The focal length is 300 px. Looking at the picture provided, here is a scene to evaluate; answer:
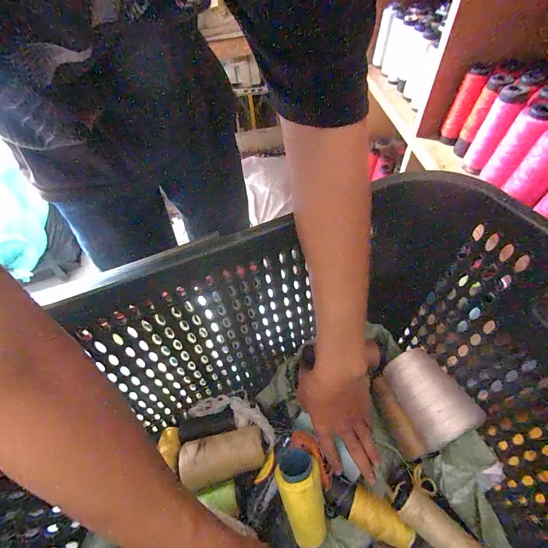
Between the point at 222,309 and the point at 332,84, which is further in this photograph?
the point at 222,309

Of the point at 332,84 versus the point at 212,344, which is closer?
the point at 332,84

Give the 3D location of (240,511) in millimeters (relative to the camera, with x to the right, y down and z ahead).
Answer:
(-44, 306, 381)

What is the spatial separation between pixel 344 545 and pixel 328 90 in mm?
509

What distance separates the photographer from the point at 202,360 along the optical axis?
1.370ft

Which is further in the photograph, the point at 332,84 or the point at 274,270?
the point at 274,270

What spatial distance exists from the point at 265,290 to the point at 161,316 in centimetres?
12.6

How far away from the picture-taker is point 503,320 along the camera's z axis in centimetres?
30.8

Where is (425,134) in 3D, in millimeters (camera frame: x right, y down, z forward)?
(263, -243, 517)

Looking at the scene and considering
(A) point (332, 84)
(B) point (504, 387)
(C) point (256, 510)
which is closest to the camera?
(A) point (332, 84)

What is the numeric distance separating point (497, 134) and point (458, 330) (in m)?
0.285

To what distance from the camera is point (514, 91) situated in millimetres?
386

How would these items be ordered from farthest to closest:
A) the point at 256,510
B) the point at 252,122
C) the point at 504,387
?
the point at 252,122 > the point at 256,510 > the point at 504,387

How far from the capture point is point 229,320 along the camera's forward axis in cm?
38.7

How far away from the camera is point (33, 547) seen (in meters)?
0.287

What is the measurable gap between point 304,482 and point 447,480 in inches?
7.97

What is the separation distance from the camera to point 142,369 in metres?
0.370

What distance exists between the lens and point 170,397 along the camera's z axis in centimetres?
43.8

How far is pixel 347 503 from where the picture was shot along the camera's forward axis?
14.52 inches

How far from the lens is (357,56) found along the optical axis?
207 millimetres

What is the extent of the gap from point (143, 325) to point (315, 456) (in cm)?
26.1

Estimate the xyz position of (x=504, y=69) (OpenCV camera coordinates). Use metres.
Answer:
(0.313, -0.278, 0.403)

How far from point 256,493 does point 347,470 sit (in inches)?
4.89
